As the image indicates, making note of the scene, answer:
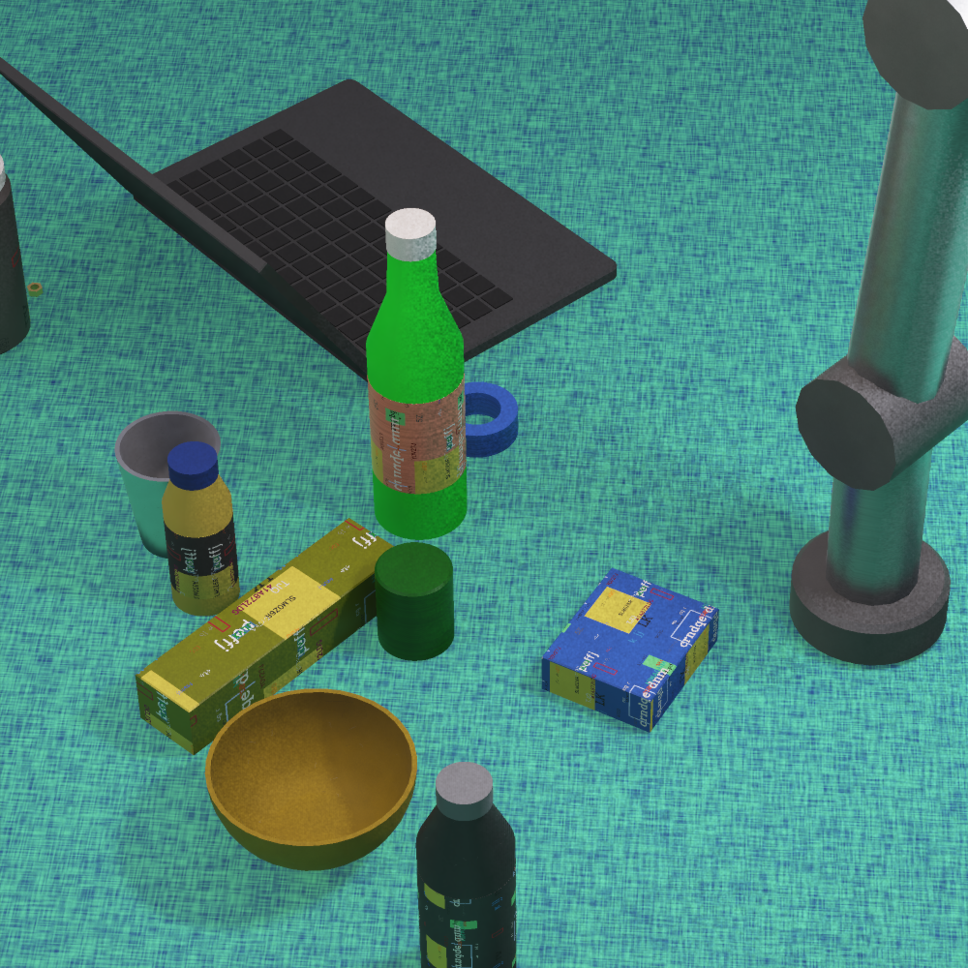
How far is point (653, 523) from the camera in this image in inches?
78.26

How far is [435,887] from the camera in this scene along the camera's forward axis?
1.64 metres

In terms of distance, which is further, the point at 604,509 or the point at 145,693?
the point at 604,509

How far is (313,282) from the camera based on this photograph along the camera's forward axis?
7.069ft

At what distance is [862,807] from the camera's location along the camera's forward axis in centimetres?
180.7

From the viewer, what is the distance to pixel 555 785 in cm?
182.3

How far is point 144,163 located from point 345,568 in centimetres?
49.9

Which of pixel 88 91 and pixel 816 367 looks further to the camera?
pixel 88 91

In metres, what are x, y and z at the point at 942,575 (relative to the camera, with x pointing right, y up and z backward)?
(0.280, -0.056, -1.899)

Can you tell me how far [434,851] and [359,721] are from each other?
0.19m

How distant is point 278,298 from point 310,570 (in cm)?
21.0

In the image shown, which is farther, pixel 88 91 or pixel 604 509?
pixel 88 91

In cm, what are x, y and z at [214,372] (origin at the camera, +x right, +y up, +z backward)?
(-18.3, 7.6, -210.3)

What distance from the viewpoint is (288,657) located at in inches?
73.75

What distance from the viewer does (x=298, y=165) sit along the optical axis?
225.5 cm

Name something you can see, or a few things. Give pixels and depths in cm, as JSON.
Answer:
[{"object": "laptop", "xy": [336, 210], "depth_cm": 221.3}]

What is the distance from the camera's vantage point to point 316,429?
2.06 m

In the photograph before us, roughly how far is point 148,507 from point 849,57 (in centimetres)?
73.5
